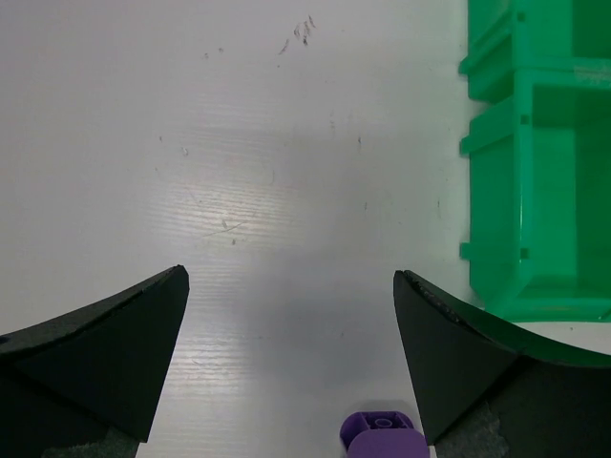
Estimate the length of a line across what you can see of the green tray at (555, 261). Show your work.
Real span ~ 18.2 cm
Edge pixels: (536, 70), (536, 320)
Span in pixels = 320 - 70 = 250 px
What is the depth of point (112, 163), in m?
0.295
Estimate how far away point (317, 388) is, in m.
0.303
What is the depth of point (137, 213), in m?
0.295
